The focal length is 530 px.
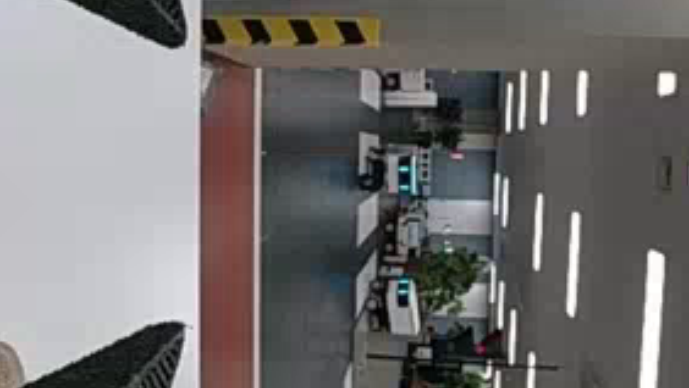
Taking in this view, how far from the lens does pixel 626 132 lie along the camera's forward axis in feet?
14.67

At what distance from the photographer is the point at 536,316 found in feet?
26.70

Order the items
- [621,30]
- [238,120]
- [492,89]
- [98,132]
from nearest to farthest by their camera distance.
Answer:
[98,132] < [621,30] < [238,120] < [492,89]

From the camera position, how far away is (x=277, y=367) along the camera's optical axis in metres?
3.77

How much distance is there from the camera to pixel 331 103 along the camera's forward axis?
16.483 feet

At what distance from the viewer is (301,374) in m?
4.34

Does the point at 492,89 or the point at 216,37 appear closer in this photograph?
the point at 216,37

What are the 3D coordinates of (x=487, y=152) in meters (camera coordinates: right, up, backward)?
(2.989, 0.868, -10.783)

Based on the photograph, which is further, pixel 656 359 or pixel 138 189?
pixel 656 359

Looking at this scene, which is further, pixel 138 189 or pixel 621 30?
pixel 621 30

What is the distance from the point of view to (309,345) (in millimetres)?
4541

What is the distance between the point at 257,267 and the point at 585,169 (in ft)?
13.45

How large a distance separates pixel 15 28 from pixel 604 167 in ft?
18.09

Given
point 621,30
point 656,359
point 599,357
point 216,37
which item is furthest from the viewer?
point 599,357

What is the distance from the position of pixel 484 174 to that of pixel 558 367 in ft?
16.78

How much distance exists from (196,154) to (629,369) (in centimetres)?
470.3

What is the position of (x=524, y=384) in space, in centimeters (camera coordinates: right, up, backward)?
(301.3, -319.4, -863.6)

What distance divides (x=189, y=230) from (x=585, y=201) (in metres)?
5.89

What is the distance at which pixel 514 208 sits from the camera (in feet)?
31.55

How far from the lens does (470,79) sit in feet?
35.42

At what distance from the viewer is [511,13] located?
1.90 metres

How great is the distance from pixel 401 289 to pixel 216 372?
482.9 centimetres

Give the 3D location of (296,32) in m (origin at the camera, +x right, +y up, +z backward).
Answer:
(-0.182, 0.637, -2.100)
